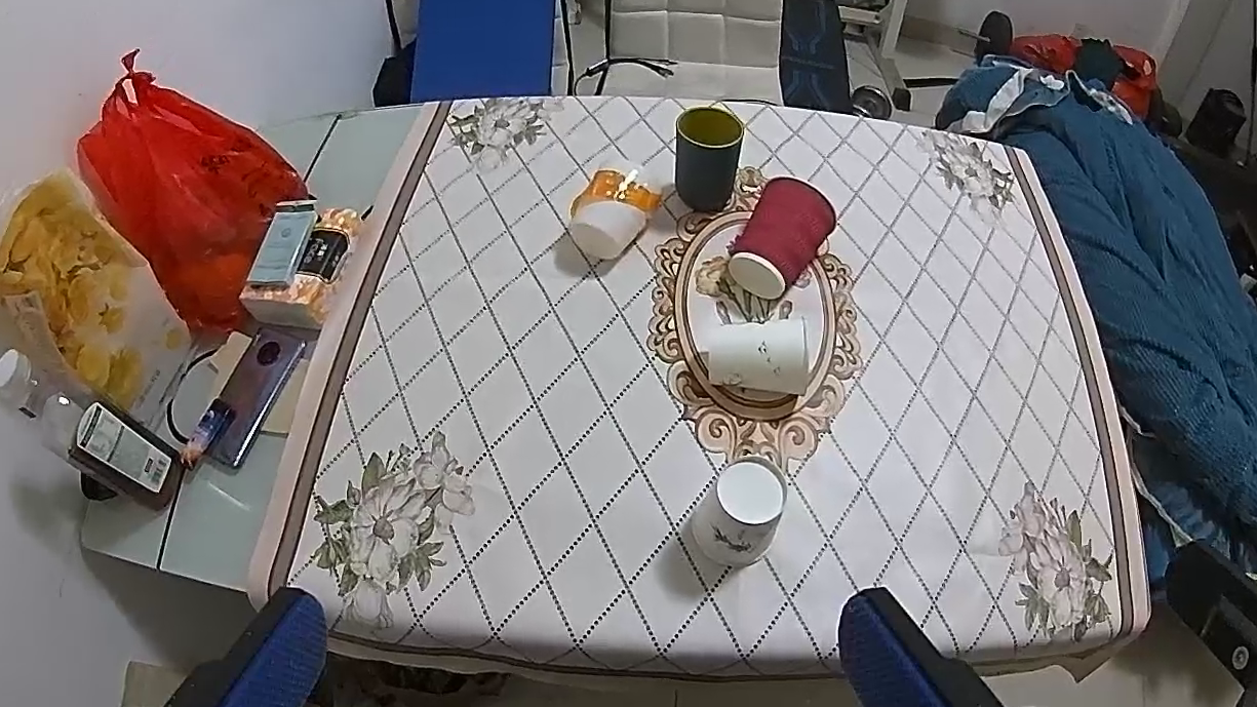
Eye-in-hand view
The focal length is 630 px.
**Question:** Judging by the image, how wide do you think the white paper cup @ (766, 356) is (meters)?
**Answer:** 0.058 meters

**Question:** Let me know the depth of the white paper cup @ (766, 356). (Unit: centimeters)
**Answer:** 52.9 centimeters

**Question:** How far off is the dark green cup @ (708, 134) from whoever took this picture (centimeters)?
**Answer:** 62.8 centimeters

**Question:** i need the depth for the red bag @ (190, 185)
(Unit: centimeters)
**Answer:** 57.2 centimeters

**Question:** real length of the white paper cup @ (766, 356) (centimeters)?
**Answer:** 9.3 centimeters

